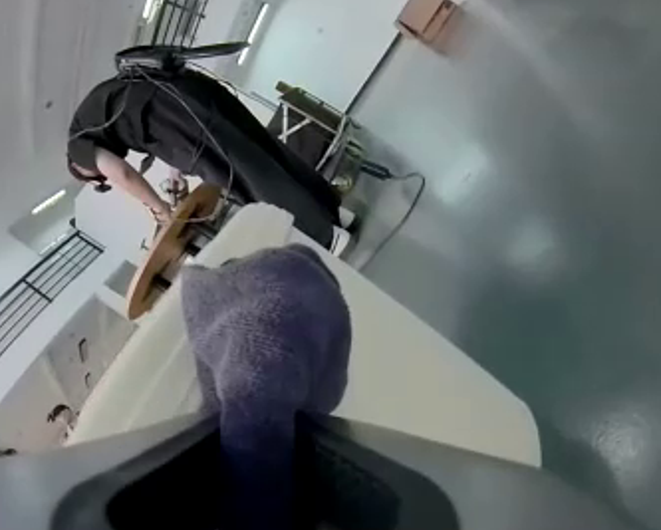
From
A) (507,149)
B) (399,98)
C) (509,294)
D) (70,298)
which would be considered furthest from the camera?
(70,298)

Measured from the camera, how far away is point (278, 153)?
1215 mm

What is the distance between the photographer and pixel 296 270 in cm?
10.8

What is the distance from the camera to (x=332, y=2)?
4.094 metres

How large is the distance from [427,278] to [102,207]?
5.447 m

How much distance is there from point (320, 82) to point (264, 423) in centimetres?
580.5

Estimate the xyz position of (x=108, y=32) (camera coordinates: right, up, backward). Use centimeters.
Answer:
(-441.2, 510.1, -425.8)

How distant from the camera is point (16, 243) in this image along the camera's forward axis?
3.836 meters

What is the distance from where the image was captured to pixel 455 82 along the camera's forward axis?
121.0cm

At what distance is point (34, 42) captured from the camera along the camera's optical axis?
9.216ft

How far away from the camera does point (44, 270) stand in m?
3.960

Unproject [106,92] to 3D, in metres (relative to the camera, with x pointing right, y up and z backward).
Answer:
(-0.831, 0.691, -0.852)

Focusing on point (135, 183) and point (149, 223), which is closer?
point (135, 183)

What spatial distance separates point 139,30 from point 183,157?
7.553 meters

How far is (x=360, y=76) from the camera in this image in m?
4.812

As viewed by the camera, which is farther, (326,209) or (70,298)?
(70,298)

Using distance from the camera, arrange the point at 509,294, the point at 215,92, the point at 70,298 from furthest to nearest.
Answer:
the point at 70,298 → the point at 215,92 → the point at 509,294

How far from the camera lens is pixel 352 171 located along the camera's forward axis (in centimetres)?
194.7

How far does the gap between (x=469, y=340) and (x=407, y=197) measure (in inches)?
26.46

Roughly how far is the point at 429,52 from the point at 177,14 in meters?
4.341

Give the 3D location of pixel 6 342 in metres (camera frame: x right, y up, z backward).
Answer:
(-5.120, -1.326, -3.000)

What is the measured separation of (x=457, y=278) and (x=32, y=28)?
264.66 inches

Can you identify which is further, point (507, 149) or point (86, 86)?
point (86, 86)
